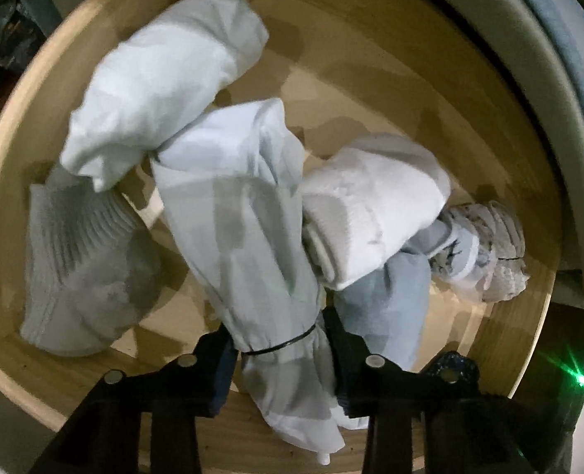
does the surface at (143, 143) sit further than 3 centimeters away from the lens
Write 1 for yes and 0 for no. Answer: 1
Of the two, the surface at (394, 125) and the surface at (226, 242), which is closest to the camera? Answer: surface at (226, 242)
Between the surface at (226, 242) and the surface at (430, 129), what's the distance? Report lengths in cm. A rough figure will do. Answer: 19
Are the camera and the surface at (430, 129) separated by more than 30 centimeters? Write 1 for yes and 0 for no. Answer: 0
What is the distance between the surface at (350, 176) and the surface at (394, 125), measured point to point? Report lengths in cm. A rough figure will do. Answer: 10
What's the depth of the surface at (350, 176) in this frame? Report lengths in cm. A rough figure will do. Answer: 10
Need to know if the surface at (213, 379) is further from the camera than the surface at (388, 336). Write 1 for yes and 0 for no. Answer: 0
